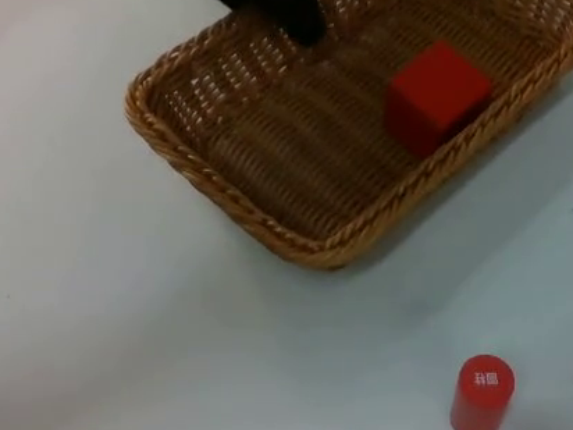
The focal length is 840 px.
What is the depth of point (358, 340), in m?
0.514
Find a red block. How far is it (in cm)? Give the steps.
Location: (438, 93)
Edge pixels: (394, 137), (469, 62)
Size in pixels = sqrt((469 - 394)^2 + (137 - 62)^2) = 106 px
Actual size ≈ 6.8 cm
Depth = focal length * actual size / size in pixels = 840 * 6.8 / 106 = 53.9 cm
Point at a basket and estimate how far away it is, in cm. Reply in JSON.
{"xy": [269, 121], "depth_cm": 58.8}
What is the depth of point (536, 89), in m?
0.527
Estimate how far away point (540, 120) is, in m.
0.596
